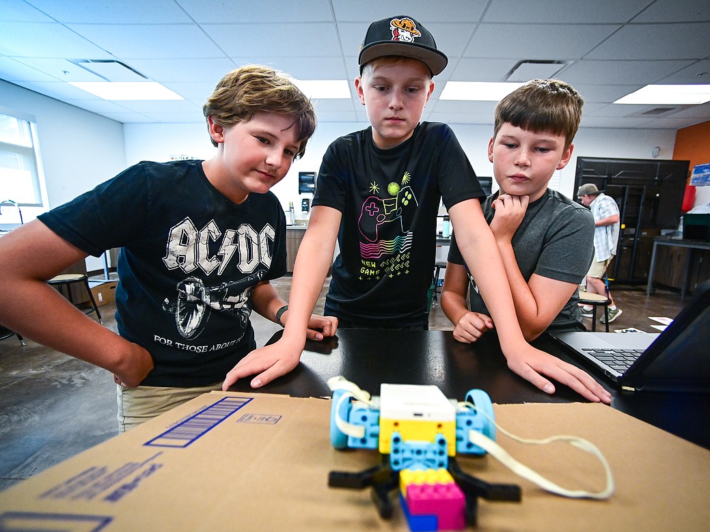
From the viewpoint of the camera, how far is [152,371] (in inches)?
31.8

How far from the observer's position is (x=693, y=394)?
0.50 metres

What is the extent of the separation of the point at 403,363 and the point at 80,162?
6.80m

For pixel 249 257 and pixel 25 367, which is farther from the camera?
pixel 25 367

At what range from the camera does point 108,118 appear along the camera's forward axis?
232 inches

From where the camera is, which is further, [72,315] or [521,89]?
[521,89]

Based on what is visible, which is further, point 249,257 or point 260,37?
point 260,37

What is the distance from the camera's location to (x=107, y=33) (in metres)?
2.98

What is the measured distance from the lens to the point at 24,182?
4636 mm

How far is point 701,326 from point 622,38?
11.9ft

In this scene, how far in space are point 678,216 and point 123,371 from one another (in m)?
7.47

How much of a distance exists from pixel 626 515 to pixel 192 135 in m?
7.16

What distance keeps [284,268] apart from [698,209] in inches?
288

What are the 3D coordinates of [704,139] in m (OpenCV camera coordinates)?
(5.54, -2.00, 4.90)

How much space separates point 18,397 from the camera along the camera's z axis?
199 cm

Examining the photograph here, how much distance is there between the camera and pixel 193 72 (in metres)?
3.80

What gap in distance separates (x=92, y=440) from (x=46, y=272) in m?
1.39

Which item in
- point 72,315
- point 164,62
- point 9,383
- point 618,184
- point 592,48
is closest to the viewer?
point 72,315

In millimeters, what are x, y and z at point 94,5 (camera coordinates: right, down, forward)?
(-1974, -1982, 2582)

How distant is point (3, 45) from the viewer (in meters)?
3.32

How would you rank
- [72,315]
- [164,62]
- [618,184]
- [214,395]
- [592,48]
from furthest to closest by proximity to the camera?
[618,184]
[164,62]
[592,48]
[72,315]
[214,395]

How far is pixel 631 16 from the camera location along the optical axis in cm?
242

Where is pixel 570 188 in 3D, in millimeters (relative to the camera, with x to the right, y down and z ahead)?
(3804, -1356, 5546)
